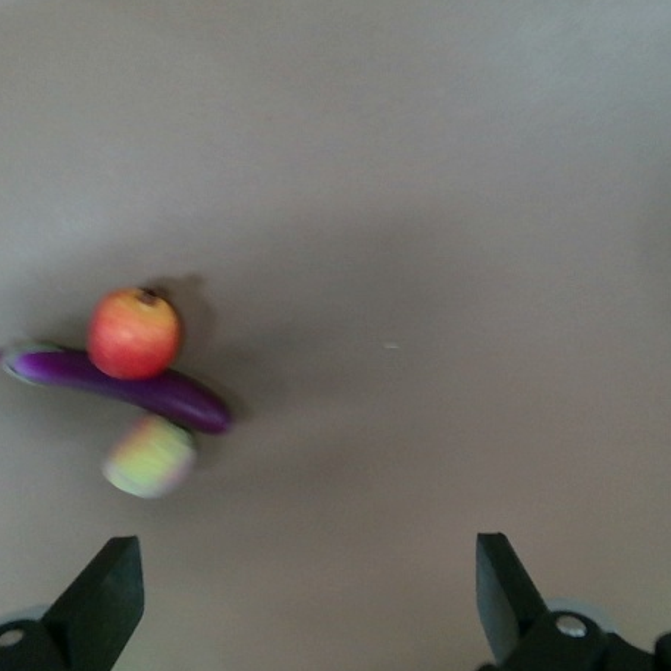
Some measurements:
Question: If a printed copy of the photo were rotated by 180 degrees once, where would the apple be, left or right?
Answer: Right

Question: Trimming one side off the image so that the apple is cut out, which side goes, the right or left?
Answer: Left

